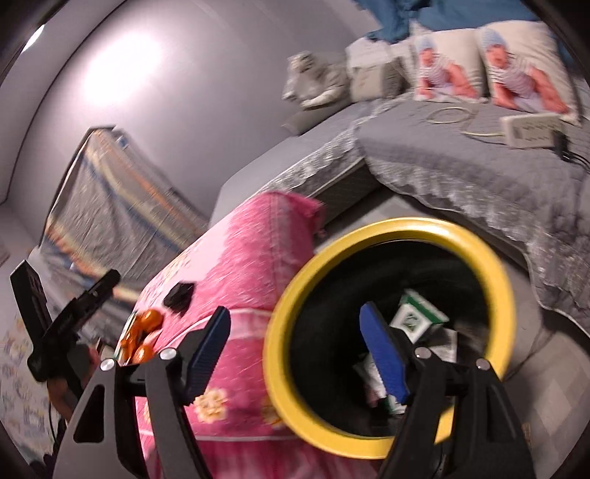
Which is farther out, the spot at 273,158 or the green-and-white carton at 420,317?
I think the spot at 273,158.
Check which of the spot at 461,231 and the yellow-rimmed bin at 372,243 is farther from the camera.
I'd go with the yellow-rimmed bin at 372,243.
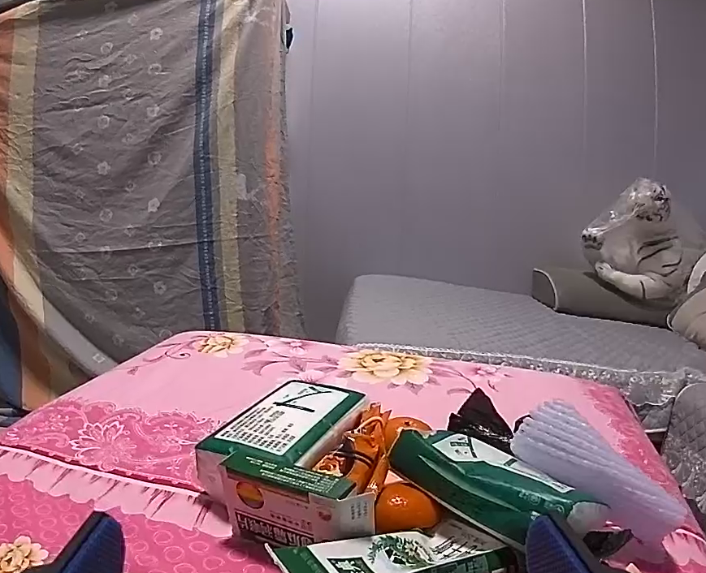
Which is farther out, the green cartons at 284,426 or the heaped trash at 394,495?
I think the green cartons.
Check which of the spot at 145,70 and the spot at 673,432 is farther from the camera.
I'd go with the spot at 145,70.
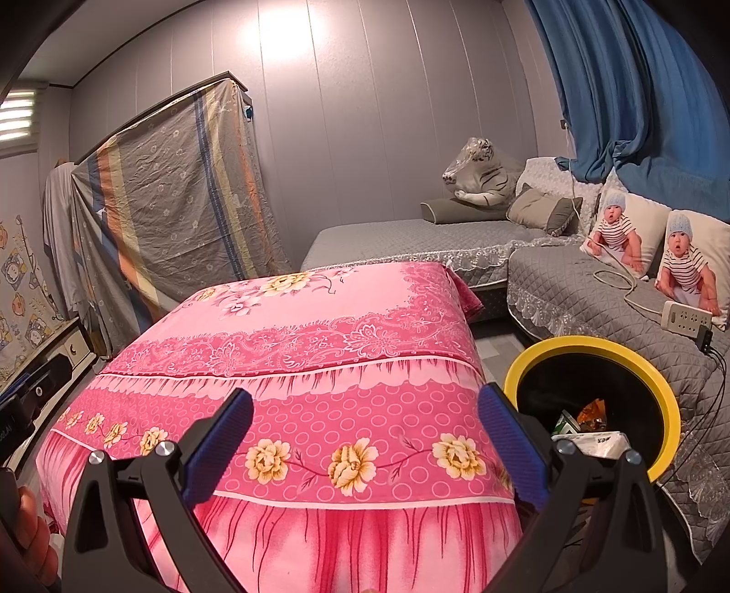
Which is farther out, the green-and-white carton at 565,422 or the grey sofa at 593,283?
I think the grey sofa.
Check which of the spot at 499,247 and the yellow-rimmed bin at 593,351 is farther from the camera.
I'd go with the spot at 499,247.
